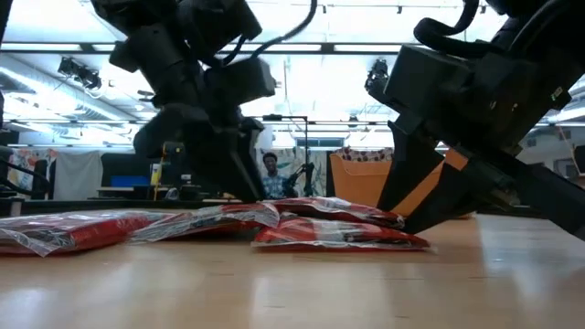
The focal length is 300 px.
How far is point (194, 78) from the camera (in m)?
0.292
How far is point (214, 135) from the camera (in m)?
0.259
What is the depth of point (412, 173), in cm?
25.2
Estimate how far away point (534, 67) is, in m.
0.168
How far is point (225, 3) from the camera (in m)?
0.283
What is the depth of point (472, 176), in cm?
19.3
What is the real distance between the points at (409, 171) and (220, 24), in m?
0.224
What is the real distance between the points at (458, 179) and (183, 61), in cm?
26.1
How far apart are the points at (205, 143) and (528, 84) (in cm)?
23.4
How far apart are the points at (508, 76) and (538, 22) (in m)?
0.070
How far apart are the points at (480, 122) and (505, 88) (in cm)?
1.8
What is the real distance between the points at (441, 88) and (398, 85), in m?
0.029
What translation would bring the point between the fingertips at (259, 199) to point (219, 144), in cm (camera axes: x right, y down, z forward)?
-3.2, -5.4, -3.3
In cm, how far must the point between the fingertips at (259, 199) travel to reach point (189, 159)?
8.1
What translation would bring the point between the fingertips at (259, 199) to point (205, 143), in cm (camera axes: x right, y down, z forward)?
-4.2, -5.4, -4.5
